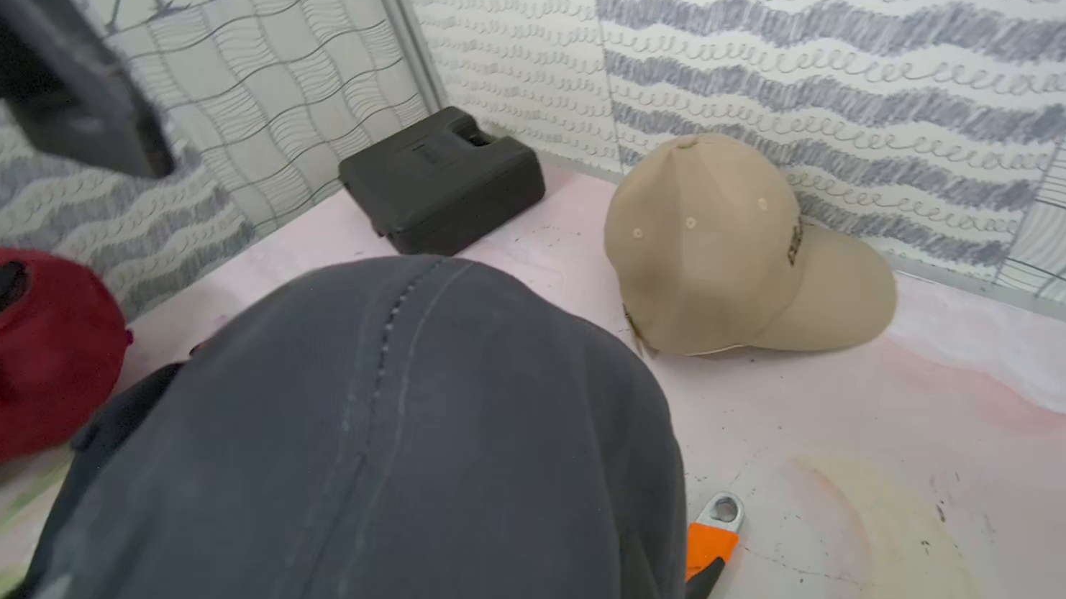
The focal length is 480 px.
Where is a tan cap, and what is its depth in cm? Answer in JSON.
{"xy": [729, 275], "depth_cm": 36.1}
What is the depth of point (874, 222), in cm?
45.9
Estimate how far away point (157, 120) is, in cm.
8.9
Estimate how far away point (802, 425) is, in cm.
34.8
